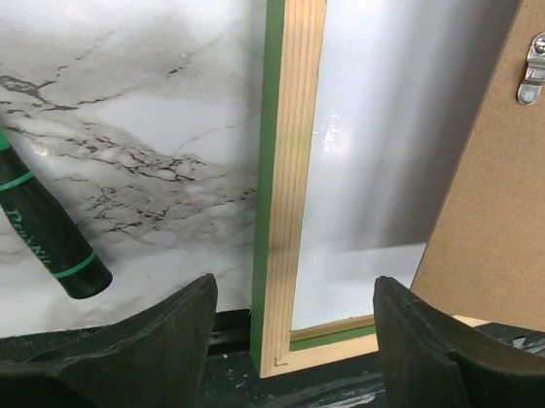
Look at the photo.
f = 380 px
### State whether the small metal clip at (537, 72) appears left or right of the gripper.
Right

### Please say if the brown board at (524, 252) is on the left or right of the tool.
Right

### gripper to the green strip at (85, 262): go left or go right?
Left

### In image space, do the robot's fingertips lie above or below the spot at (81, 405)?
Above

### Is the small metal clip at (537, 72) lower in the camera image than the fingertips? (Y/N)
N

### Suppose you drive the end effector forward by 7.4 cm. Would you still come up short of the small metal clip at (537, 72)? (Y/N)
N

